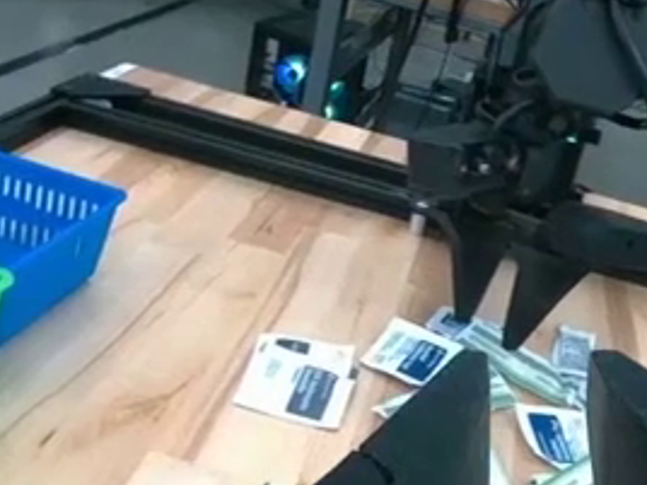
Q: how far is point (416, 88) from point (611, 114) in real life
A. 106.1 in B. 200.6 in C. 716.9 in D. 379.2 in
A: A. 106.1 in
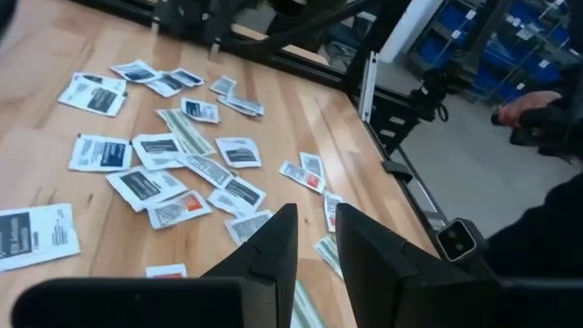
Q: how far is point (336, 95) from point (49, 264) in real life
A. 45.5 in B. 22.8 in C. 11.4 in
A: B. 22.8 in
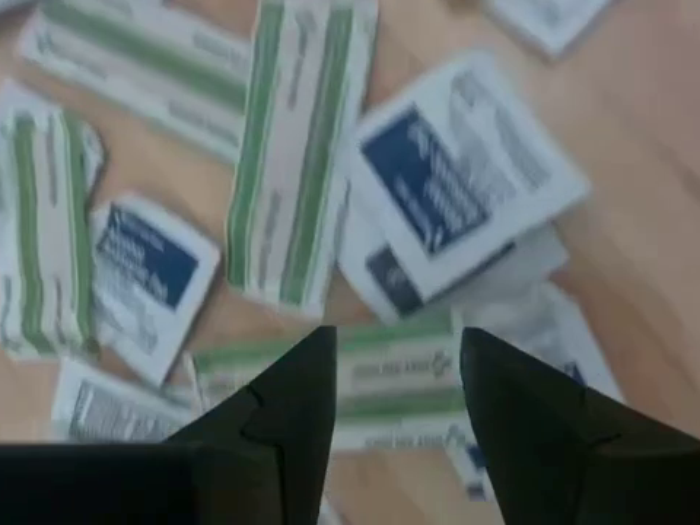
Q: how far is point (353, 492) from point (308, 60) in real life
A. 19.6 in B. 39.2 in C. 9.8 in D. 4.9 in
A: D. 4.9 in
